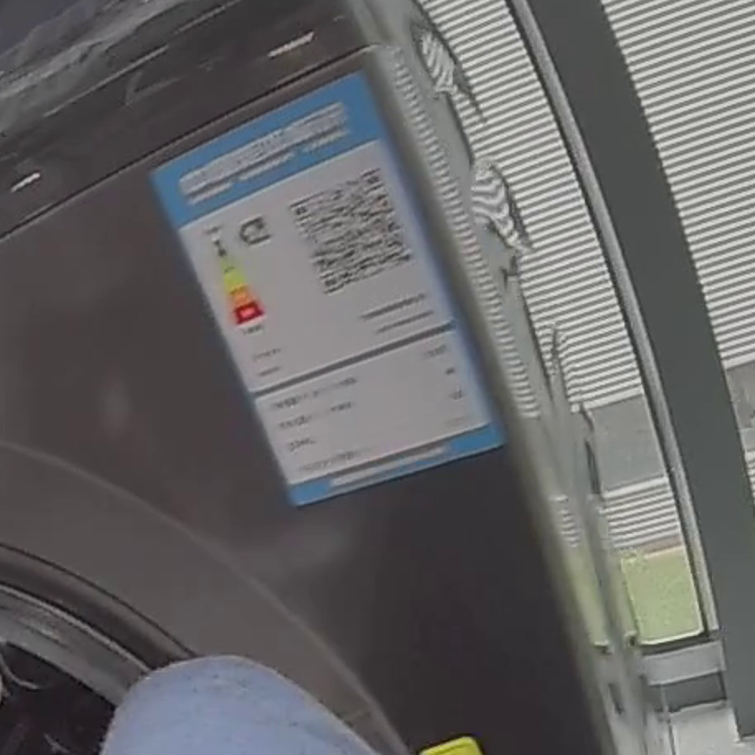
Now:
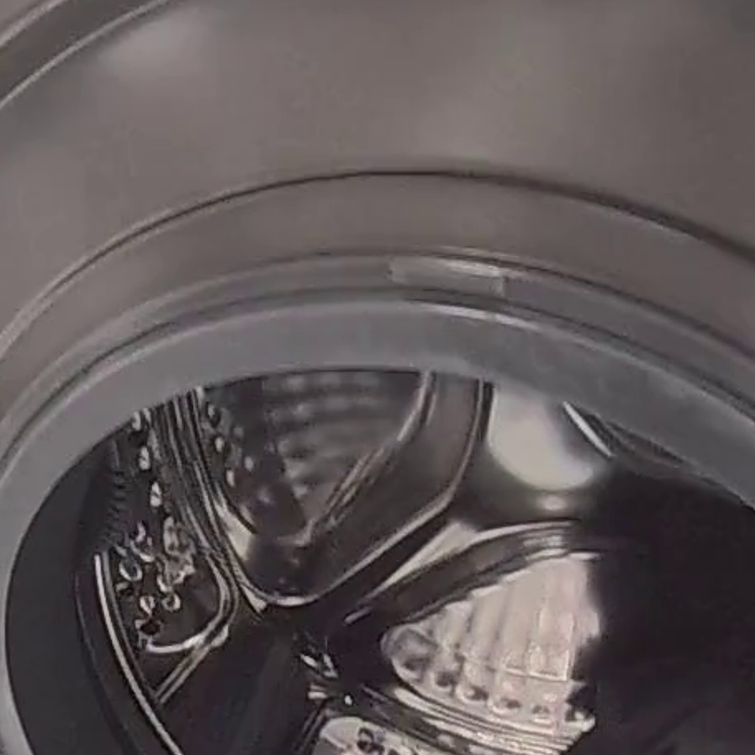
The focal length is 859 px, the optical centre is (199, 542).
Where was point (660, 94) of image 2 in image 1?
[67, 533]
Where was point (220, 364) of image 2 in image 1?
out of view
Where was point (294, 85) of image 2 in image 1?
out of view
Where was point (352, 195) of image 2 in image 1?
out of view
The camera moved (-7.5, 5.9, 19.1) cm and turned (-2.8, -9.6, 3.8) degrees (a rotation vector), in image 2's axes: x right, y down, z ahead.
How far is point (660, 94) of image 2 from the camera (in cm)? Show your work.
In image 1: (67, 533)
Lens distortion: too large to triangulate
Estimated depth: about 12.6 cm
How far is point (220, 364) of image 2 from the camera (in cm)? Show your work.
In image 1: out of view, so can't triangulate
Estimated depth: about 19.1 cm
